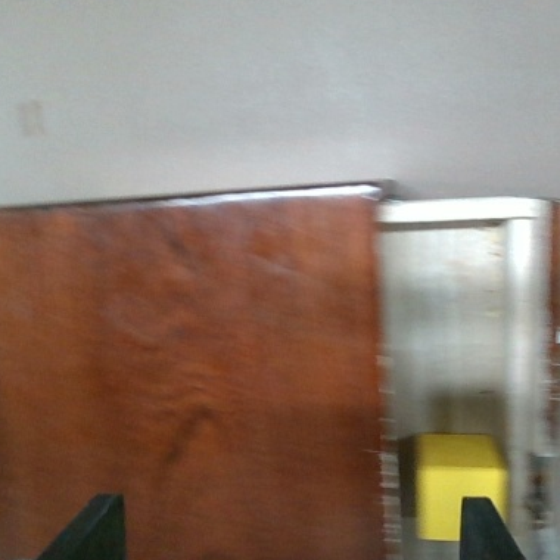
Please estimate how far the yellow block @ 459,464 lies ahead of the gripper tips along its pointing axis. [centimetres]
Roughly 17.3 centimetres ahead of the tips.

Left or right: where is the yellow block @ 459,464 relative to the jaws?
I'm going with right.

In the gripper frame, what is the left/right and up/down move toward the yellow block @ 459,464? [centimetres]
Go 8.7 centimetres to the right and 5.6 centimetres down.

